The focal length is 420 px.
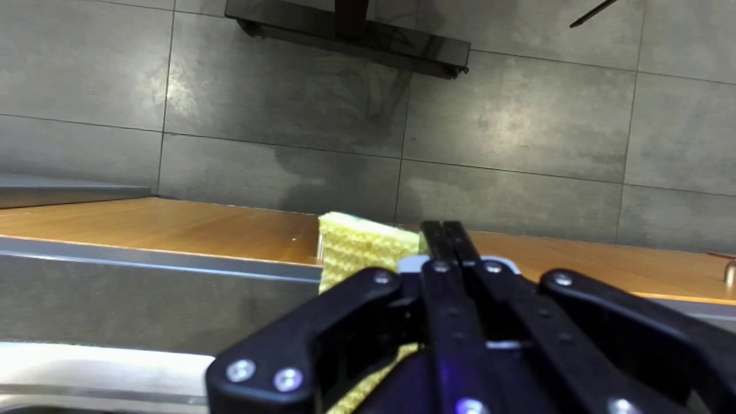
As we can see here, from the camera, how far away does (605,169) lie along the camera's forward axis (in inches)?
45.28

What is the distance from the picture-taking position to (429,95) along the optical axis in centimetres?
111.0

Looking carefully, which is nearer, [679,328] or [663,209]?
[679,328]

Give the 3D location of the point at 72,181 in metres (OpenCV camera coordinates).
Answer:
(-0.657, -0.057, 0.938)

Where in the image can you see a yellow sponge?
(365, 244)

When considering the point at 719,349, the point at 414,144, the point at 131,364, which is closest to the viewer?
the point at 719,349

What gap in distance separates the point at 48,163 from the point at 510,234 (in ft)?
3.936

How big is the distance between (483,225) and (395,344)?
3.454 feet

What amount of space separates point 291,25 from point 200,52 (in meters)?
0.248

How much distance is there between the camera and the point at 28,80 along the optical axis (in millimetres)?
1046

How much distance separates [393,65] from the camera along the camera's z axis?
43.20 inches

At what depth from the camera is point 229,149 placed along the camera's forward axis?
1086 millimetres

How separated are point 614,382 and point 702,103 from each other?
142.8 centimetres

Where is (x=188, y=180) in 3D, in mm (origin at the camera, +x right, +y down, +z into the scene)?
(-460, -69, 1082)

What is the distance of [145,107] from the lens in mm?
1070

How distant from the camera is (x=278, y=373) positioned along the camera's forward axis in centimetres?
8.5

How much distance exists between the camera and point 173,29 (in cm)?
106.8

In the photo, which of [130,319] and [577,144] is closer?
[130,319]
